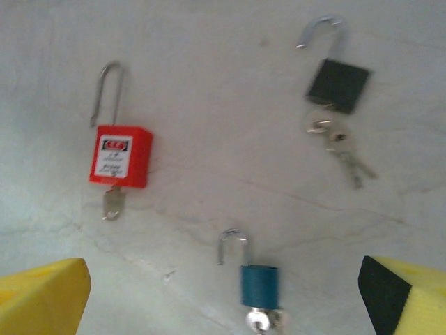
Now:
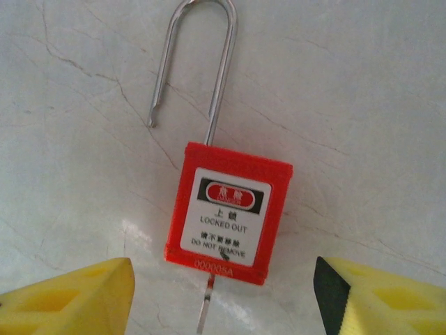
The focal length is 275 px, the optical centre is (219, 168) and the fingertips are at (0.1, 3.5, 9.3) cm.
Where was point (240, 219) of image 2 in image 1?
[119, 155]
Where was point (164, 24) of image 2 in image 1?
[96, 80]
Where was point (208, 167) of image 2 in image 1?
[106, 134]
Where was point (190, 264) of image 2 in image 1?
[99, 181]
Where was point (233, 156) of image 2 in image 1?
[116, 127]
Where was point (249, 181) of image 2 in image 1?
[123, 136]
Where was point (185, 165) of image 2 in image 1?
[97, 135]
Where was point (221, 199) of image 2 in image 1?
[112, 147]
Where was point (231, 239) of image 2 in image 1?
[116, 166]
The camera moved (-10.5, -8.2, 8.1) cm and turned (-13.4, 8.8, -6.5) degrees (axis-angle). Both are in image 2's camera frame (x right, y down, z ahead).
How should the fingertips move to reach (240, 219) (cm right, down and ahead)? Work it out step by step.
Match in image 1: (119, 155)
Lens distortion: small
With the camera's turn undone = (119, 155) rotated by (13.4, -8.8, 6.5) degrees = (68, 70)
Disparity in x = 68 − 240 = -172 px
Pixels from centre = 68 − 219 = -151 px
Depth = (focal length × move right − pixels from centre × move ahead) / disparity = (275 × (-10.5) − (-151) × 8.1) / (-172) = (-2887.5 − (-1223.1)) / (-172) = -1664.4 / (-172) = 9.7 cm
Right of the camera = (x − centre x) × depth / focal length = (240 − 219) × 9.7 / 275 = 0.7 cm
Down from the camera = (y − centre y) × depth / focal length = (219 − 168) × 9.7 / 275 = 1.8 cm
Offset = (right, down, depth) − fingertips = (0.7, 1.8, 9.7) − (0.1, 3.5, 9.3) = (0.6, -1.7, 0.4) cm
If I closed now, would that point be between the fingertips? maybe
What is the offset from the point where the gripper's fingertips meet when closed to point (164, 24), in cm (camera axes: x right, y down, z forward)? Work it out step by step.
Match in image 1: (96, 80)
Lens distortion: small
With the camera's turn undone = (96, 80) rotated by (13.4, -8.8, 6.5) degrees = (39, -31)
Disparity in x = 39 − 164 = -125 px
Pixels from centre = 39 − 219 = -180 px
Depth = (focal length × move right − pixels from centre × move ahead) / disparity = (275 × (-10.5) − (-180) × 8.1) / (-125) = (-2887.5 − (-1458)) / (-125) = -1429.5 / (-125) = 11.4 cm
Right of the camera = (x − centre x) × depth / focal length = (164 − 219) × 11.4 / 275 = -2.3 cm
Down from the camera = (y − centre y) × depth / focal length = (24 − 168) × 11.4 / 275 = -6.0 cm
Offset = (right, down, depth) − fingertips = (-2.3, -6.0, 11.4) − (0.1, 3.5, 9.3) = (-2.4, -9.5, 2.1) cm
If I closed now, would that point be between the fingertips? no
